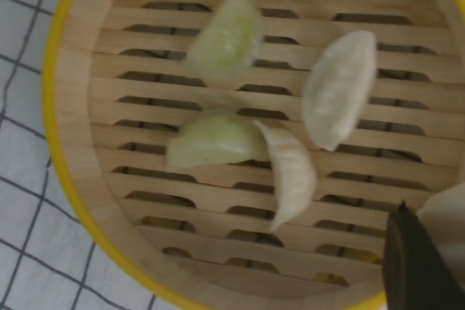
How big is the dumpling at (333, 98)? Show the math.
Physical span ≈ 6.1 cm
Endpoints: (314, 142), (364, 31)
Span in the image = √((364 - 314)² + (142 - 31)²) = 122 px
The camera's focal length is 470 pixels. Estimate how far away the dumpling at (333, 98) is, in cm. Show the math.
Depth = focal length · physical span / span in the image = 470 · 6.1 / 122 = 23.5 cm
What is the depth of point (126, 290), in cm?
30.5
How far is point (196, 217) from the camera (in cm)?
26.7
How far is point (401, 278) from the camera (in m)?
0.085
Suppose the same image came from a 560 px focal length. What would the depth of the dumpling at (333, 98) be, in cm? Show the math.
Depth = focal length · physical span / span in the image = 560 · 6.1 / 122 = 28.0 cm
